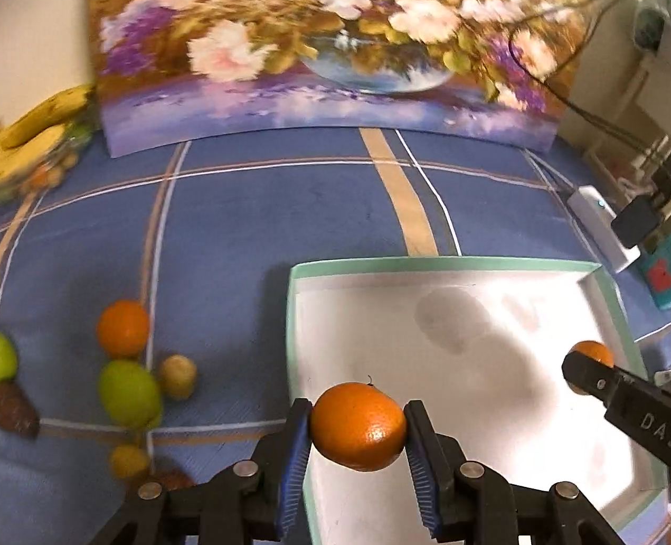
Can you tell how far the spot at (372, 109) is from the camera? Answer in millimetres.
334 mm

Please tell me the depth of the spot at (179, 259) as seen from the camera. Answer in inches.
8.9 in

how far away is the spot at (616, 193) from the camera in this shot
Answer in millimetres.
400 mm

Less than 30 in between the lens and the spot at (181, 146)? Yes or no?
Yes

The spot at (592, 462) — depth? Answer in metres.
0.161 m

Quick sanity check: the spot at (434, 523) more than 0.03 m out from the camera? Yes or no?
Yes

